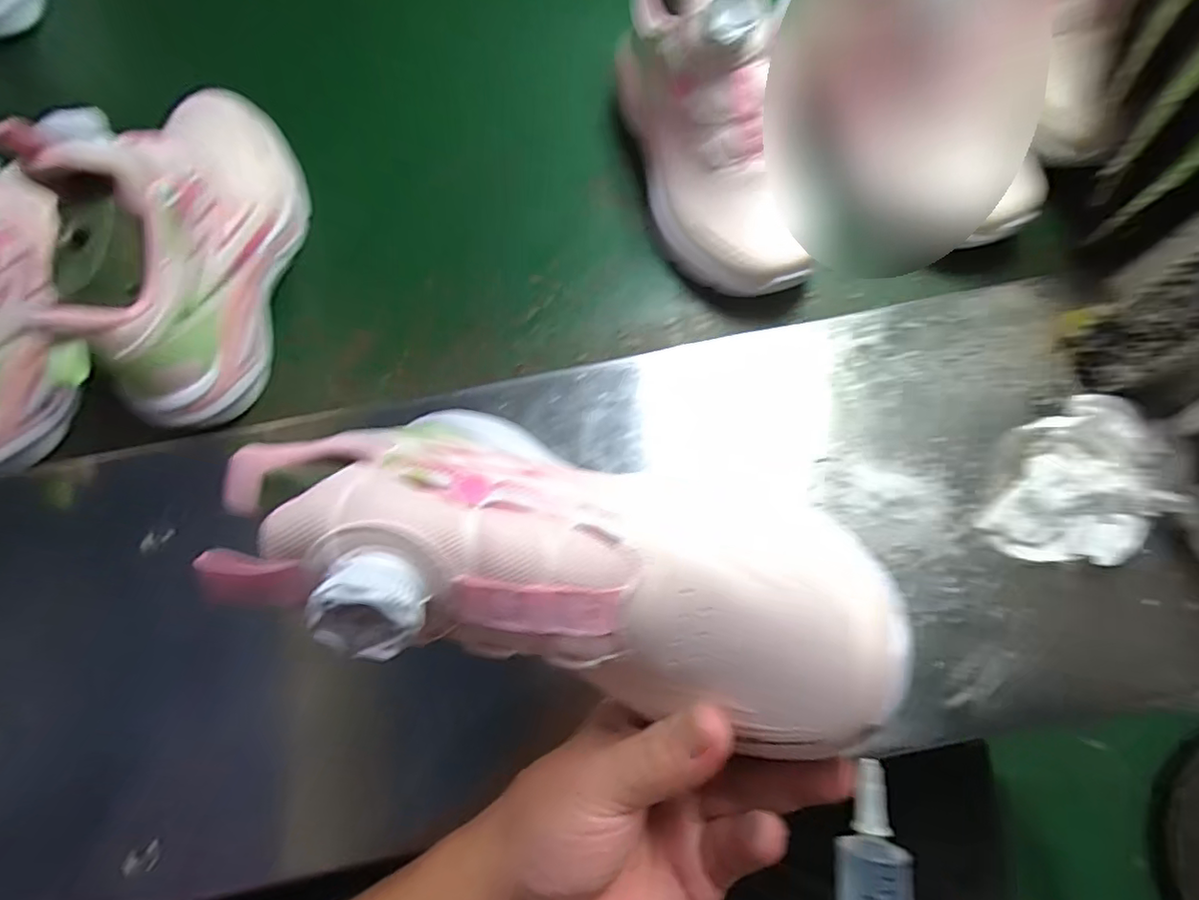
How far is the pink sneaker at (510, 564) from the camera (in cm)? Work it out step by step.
Edge pixels: (225, 487), (912, 658)
Actual size parallel to the image plane ≈ 24.1 cm
Apparent size = √((912 - 225)² + (658 - 487)²) = 708 px
Focal length ≈ 580 px
Distance from the camera = focal length · actual size / apparent size = 580 · 24.1 / 708 = 19.7 cm
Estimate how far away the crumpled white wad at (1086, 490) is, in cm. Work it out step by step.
Edge pixels: (978, 512), (1198, 512)
Actual size parallel to the image plane ≈ 11.5 cm
Apparent size = 1198 - 978 = 220 px
Distance from the camera = focal length · actual size / apparent size = 580 · 11.5 / 220 = 30.3 cm
